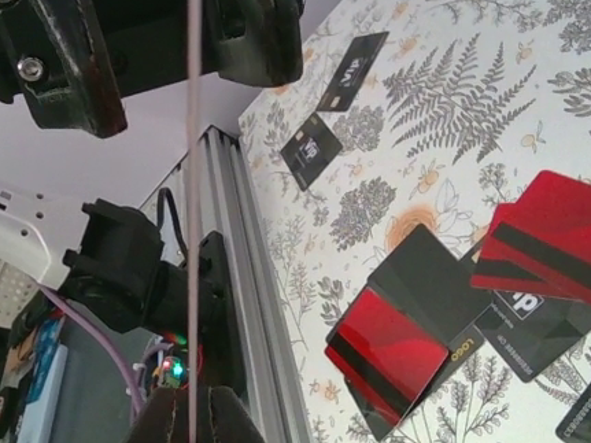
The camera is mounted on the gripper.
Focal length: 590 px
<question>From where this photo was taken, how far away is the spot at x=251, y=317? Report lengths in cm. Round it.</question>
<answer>About 50 cm.</answer>
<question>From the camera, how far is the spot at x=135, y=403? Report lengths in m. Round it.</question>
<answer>About 0.55 m.</answer>
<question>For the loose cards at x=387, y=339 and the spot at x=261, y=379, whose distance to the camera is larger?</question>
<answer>The spot at x=261, y=379.</answer>
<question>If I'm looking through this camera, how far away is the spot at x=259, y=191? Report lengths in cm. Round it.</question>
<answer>About 60 cm.</answer>
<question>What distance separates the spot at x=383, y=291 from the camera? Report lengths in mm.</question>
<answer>About 406 mm.</answer>
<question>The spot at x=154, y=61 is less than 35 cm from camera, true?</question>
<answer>Yep.</answer>
